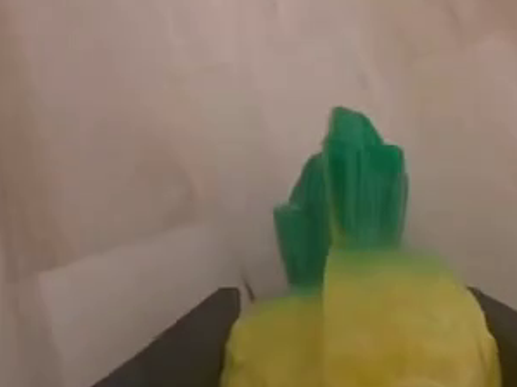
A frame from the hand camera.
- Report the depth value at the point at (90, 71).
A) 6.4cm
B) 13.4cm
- B
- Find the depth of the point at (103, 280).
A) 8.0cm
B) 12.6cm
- B
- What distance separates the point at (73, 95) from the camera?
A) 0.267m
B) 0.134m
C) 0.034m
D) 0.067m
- B
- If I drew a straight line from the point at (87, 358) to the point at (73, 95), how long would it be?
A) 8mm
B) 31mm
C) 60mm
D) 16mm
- C
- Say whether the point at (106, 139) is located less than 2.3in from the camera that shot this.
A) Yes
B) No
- B
